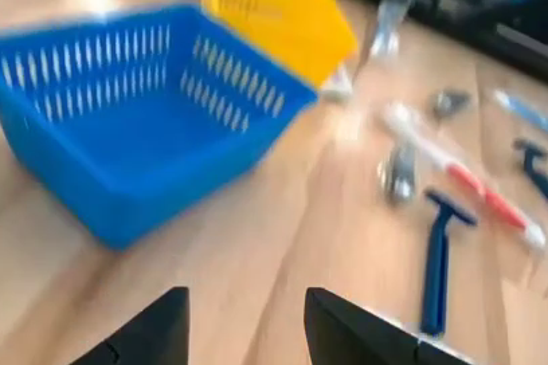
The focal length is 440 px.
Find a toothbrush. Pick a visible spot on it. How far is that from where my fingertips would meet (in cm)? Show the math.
Where the fingertips would meet: at (250, 310), depth: about 11.0 cm
Toothbrush: at (399, 116), depth: about 39.5 cm
Forward = object depth - fingertip depth = 39.5 - 11.0 = 28.5 cm
Right of the fingertips: about 16.3 cm
Down from the fingertips: about -12.7 cm
Distance = sqrt(forward^2 + right^2 + down^2) = sqrt(28.5^2 + 16.3^2 + (-12.7)^2) = 35.2 cm
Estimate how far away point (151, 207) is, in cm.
19.5
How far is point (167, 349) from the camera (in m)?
0.078
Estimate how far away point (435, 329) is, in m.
0.236
